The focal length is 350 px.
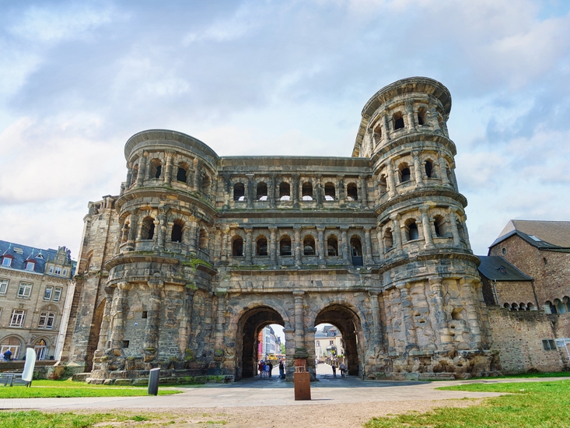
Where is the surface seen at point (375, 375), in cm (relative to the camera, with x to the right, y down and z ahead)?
(583, 1032, 2239)

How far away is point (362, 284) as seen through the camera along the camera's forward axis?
79.3 ft

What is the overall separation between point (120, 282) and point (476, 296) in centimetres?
2193

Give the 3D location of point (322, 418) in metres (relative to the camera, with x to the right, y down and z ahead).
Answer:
(0.83, 4.55, 7.81)

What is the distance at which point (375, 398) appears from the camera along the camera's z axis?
12.0 m

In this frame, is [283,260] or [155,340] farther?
[283,260]

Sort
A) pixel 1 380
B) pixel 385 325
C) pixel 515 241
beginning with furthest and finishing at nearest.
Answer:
pixel 515 241 > pixel 385 325 > pixel 1 380

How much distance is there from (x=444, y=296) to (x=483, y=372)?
455 centimetres

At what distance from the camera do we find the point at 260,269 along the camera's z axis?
24.2 m

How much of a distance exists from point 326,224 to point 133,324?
46.5ft

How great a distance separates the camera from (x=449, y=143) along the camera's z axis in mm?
25299

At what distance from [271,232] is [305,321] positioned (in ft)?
21.7

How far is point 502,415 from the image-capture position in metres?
7.18

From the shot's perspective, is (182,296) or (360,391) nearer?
(360,391)

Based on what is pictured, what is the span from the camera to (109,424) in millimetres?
6978

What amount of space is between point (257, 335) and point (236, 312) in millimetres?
7812

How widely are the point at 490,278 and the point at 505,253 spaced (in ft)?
21.8

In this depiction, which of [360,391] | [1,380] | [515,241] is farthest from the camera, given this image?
[515,241]

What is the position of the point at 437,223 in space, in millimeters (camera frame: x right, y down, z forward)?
(10482, 668, 24018)

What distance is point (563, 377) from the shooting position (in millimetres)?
19898

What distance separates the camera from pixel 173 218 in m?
23.1

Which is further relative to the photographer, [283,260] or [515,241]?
[515,241]

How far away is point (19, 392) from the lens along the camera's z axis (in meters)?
12.6
